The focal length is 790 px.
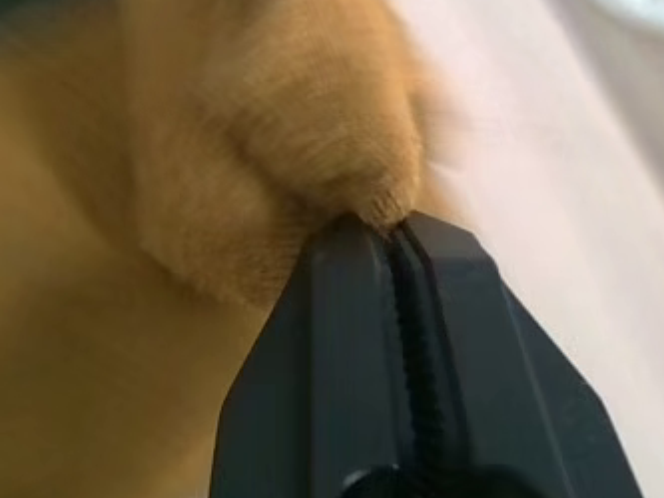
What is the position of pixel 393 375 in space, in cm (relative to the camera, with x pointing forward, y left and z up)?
(6.8, -0.5, -1.1)

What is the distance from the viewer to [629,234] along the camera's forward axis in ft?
0.99

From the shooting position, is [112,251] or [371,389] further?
[112,251]

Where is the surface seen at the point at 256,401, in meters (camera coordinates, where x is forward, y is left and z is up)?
(0.066, 0.006, -0.013)

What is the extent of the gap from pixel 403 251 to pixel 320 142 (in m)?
0.01

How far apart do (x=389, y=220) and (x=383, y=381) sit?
2.5 cm

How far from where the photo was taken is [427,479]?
64 mm

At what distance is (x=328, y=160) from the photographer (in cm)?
8.5

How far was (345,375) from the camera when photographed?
65 millimetres

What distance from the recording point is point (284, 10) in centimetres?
8.5

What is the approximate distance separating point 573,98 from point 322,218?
0.27 m

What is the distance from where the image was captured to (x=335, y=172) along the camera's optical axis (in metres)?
0.09

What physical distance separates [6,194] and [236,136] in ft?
0.12

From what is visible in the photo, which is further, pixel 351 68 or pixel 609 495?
pixel 351 68

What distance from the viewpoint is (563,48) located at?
1.150 feet

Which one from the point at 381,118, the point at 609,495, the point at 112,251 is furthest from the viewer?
the point at 112,251

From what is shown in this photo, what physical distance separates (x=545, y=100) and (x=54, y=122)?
23.9 centimetres

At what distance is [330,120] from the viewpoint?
3.32 inches

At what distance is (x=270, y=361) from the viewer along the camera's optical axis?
0.227ft

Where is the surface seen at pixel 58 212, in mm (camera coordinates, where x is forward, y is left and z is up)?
(106, 38, 5)

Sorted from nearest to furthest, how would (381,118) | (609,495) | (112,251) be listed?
(609,495) → (381,118) → (112,251)

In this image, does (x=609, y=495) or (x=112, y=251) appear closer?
(x=609, y=495)

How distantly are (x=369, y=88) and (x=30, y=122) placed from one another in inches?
2.14
